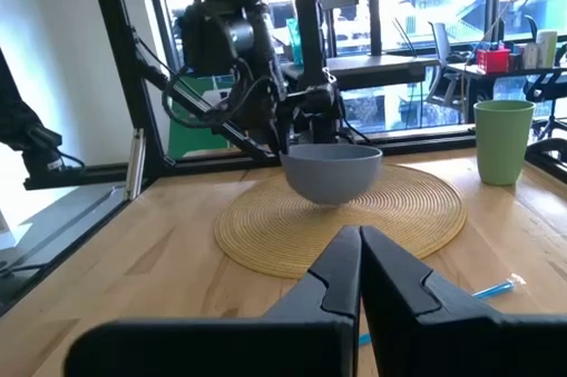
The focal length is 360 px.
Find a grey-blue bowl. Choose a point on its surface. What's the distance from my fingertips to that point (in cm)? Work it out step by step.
Where the fingertips would meet: at (363, 239), depth ≈ 10.9 cm
Grey-blue bowl: at (333, 170), depth ≈ 46.0 cm
Forward = object depth - fingertip depth = 46.0 - 10.9 = 35.1 cm
Right of the fingertips ≈ -0.4 cm
Down from the fingertips ≈ -2.8 cm
Total distance = sqrt(forward^2 + right^2 + down^2) = sqrt(35.1^2 + (-0.4)^2 + (-2.8)^2) = 35.2 cm
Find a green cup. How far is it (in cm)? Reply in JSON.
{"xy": [504, 116], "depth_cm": 52.1}
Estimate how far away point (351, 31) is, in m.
3.22
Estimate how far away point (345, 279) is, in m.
0.07
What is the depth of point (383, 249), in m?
0.09
